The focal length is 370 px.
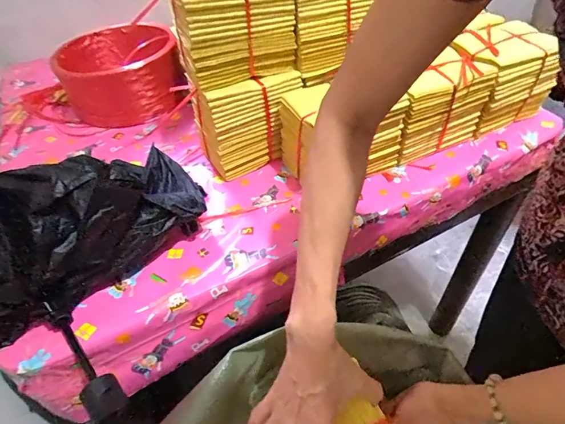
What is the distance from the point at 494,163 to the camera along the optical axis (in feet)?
2.104

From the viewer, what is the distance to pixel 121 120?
806 mm

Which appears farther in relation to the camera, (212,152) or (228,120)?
(212,152)

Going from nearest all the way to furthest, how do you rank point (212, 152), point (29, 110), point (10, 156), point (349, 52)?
point (349, 52), point (212, 152), point (10, 156), point (29, 110)

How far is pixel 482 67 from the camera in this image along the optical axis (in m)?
0.574

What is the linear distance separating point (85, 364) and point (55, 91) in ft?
2.560

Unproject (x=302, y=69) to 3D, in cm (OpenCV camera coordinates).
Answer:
(3.3, -22.9, 59.8)

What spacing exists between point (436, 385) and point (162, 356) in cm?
35.1

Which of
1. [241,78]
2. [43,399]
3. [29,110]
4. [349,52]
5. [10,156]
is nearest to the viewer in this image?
[349,52]

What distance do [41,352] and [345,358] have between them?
352 millimetres

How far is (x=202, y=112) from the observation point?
0.615m

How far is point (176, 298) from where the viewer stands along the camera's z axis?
18.99 inches

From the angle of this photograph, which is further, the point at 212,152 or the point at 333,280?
the point at 212,152

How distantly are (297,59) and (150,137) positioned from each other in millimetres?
350

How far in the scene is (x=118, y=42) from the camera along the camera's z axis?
3.041 feet

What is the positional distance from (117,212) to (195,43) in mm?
256

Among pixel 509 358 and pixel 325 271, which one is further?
pixel 509 358

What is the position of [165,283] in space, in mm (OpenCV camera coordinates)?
(-157, 96, 502)

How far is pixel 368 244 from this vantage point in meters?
0.595

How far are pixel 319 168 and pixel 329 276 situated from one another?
0.109 m

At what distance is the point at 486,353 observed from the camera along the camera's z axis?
69.3 cm

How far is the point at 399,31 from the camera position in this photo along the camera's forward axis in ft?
0.975

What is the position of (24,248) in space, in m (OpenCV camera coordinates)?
(-0.280, 0.039, 0.404)
